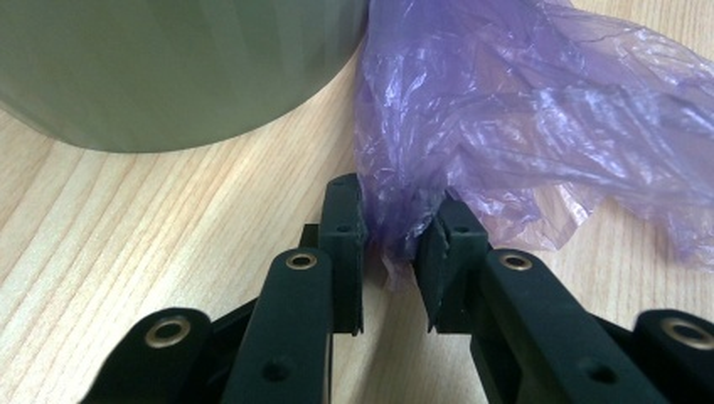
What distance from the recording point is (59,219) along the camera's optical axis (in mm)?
116

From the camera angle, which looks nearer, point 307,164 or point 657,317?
point 657,317

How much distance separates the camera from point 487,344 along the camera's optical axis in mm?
71

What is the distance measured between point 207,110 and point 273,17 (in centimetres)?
3.5

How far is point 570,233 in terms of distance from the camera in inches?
3.98

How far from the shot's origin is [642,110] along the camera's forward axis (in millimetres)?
117

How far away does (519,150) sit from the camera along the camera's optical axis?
0.361ft

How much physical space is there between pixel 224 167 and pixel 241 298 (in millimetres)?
46

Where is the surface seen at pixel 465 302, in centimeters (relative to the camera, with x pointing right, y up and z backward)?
(2.4, -2.2, -7.9)

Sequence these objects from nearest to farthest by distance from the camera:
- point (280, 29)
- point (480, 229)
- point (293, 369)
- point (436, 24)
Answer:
point (293, 369), point (480, 229), point (280, 29), point (436, 24)

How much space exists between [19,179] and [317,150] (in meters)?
0.101

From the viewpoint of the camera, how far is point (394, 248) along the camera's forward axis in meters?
0.091

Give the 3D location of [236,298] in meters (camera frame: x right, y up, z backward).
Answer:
(-0.035, -0.028, -0.106)

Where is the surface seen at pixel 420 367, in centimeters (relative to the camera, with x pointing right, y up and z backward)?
(1.7, -4.4, -9.8)

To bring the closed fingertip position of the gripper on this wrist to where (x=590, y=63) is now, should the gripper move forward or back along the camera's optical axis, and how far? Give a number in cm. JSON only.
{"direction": "forward", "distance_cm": 2.2}

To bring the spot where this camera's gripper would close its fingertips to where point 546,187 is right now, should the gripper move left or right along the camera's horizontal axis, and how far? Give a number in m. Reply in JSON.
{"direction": "right", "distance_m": 0.044}

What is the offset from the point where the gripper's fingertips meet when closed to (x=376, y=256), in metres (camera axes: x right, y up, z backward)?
(-0.005, -0.007, 0.017)

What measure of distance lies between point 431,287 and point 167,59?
86 mm

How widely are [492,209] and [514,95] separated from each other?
0.150 feet

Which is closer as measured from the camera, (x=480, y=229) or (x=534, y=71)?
(x=480, y=229)

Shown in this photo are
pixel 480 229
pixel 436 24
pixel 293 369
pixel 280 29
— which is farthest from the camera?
pixel 436 24

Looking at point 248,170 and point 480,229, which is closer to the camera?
point 480,229

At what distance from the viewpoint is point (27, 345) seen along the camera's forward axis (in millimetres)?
100

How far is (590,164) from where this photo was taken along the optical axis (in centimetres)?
10.7

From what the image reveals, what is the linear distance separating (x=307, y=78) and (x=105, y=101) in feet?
0.201

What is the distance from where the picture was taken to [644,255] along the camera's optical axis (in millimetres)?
112

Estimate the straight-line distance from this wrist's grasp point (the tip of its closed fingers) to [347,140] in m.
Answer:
0.034
